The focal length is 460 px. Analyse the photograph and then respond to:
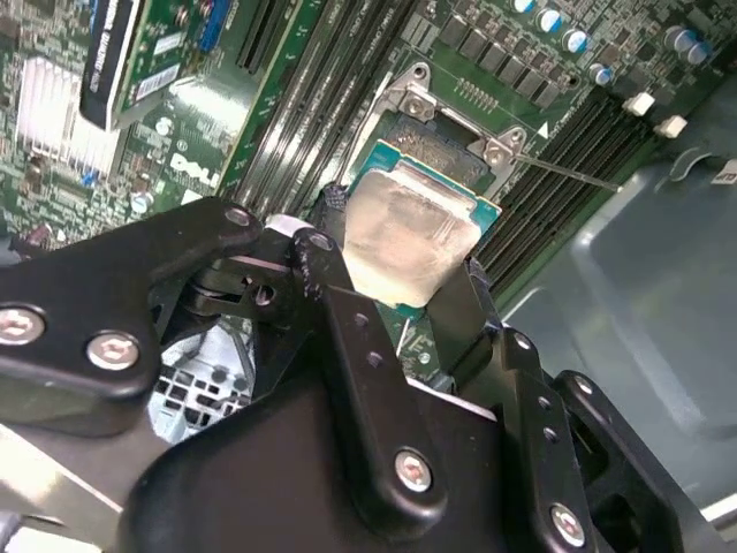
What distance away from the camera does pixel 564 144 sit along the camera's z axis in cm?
21.8

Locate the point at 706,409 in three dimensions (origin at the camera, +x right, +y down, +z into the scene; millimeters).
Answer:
(115, 46, 153)

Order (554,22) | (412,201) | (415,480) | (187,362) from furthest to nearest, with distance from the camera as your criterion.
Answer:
(187,362), (554,22), (412,201), (415,480)

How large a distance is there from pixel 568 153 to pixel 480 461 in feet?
0.61

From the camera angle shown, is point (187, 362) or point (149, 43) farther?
point (187, 362)

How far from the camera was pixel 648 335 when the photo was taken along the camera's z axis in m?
0.18

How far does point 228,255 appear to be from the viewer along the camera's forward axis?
0.10 metres

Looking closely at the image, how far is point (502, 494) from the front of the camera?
0.07 metres

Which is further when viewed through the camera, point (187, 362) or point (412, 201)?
point (187, 362)

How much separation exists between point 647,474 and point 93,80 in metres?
0.18

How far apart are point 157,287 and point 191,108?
166 mm

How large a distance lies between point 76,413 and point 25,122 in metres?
0.22

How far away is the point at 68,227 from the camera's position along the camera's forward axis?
0.835 ft

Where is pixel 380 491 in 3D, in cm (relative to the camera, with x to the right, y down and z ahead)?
(0.2, 2.7, 5.7)

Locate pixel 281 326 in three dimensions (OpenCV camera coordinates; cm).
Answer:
(-2.0, 1.2, 10.9)

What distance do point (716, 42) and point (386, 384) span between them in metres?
0.22

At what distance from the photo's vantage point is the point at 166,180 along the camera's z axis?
237 millimetres

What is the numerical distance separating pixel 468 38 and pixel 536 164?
6.9cm

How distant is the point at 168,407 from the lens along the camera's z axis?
303 millimetres

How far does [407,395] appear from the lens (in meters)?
0.07

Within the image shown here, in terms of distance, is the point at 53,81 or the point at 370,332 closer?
the point at 370,332

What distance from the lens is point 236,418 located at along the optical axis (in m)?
0.07

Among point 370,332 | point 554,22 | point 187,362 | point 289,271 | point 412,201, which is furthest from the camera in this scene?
point 187,362
